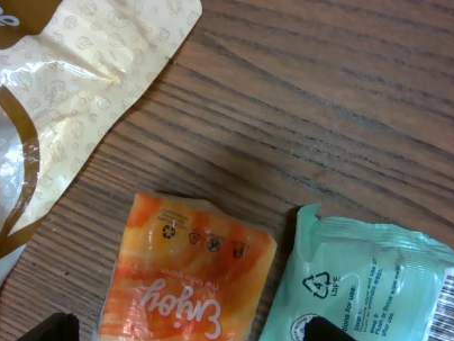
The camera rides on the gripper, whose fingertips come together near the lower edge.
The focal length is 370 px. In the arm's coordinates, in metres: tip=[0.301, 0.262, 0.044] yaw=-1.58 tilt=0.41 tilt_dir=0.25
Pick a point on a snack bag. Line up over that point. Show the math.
Snack bag: at (193, 254)
Where the gripper would land: (201, 301)
Error right in the image: about -0.003 m
Error up in the image: about 0.016 m
Image right, in the arm's axes = (cos(yaw), sin(yaw)) = (cos(-1.58), sin(-1.58)) = (-0.009, -1.000)
Image up, in the arm's axes = (-sin(yaw), cos(yaw)) = (1.000, -0.009)
Move = error right * image right + error up * image up = -0.003 * (-0.009, -1.000) + 0.016 * (1.000, -0.009) = (0.016, 0.003) m
New position = tip + move = (0.301, 0.262) + (0.016, 0.003) = (0.317, 0.265) m
Length of the move = sqrt(0.016^2 + 0.003^2) = 0.016 m
Lined up before the move (within 0.02 m)? 0.016 < 0.02, so yes
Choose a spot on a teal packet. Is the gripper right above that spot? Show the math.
Teal packet: at (428, 305)
Where the gripper would land: (201, 301)
Error right in the image: about 0.075 m
Error up in the image: about 0.001 m
Image right, in the arm's axes = (cos(yaw), sin(yaw)) = (cos(-1.58), sin(-1.58)) = (-0.009, -1.000)
Image up, in the arm's axes = (-sin(yaw), cos(yaw)) = (1.000, -0.009)
Move = error right * image right + error up * image up = 0.075 * (-0.009, -1.000) + 0.001 * (1.000, -0.009) = (0.000, -0.075) m
New position = tip + move = (0.301, 0.262) + (0.000, -0.075) = (0.301, 0.187) m
Length of the move = sqrt(0.000^2 + (-0.075)^2) = 0.075 m
Lined up (within 0.02 m)? 0.075 >= 0.02, so no
